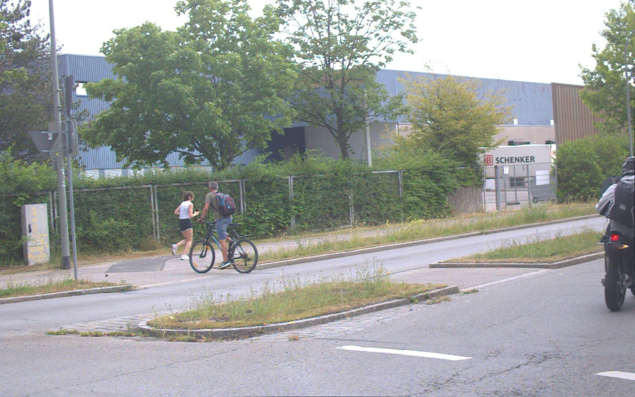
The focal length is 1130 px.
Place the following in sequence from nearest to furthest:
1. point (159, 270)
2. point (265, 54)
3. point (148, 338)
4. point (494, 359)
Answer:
1. point (494, 359)
2. point (148, 338)
3. point (159, 270)
4. point (265, 54)

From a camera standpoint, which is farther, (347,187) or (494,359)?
(347,187)

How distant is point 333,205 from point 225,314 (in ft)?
66.6

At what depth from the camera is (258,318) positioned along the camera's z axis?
1366 centimetres

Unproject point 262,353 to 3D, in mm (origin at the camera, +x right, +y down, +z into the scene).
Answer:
(-526, 1580, 11332)

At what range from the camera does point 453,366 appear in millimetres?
9862

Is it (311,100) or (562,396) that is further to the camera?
(311,100)

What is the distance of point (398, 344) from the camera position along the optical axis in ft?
37.3

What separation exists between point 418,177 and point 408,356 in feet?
91.2

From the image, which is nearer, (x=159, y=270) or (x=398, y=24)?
(x=159, y=270)

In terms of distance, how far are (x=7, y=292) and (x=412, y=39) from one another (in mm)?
21985

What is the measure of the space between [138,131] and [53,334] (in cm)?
1960

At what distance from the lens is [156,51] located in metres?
32.2

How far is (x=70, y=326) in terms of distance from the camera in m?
15.0

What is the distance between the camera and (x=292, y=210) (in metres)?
33.1

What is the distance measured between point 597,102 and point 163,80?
109 ft

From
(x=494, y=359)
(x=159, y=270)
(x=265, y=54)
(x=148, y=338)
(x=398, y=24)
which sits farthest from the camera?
(x=398, y=24)

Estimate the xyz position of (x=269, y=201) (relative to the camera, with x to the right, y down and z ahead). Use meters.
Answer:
(-1.32, 0.20, 32.55)

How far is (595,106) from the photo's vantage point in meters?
67.6

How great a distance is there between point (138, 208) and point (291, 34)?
7.36 m

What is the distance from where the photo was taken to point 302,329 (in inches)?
514

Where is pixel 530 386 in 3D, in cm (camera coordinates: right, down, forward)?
(165, 146, 867)

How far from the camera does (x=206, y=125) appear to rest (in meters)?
32.0
